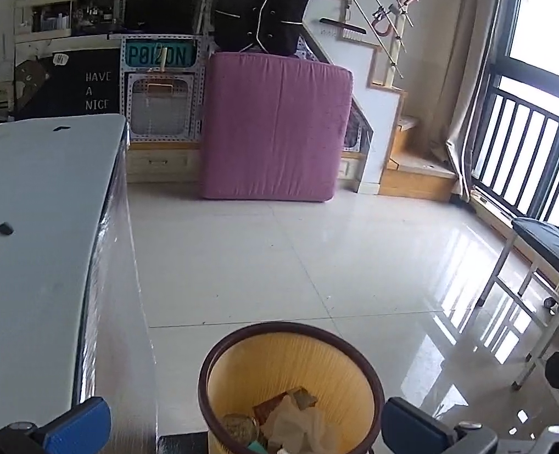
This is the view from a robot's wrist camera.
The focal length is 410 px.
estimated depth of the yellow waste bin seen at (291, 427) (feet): 1.8
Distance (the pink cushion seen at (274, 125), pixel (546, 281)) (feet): 5.5
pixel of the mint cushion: no mint cushion in this image
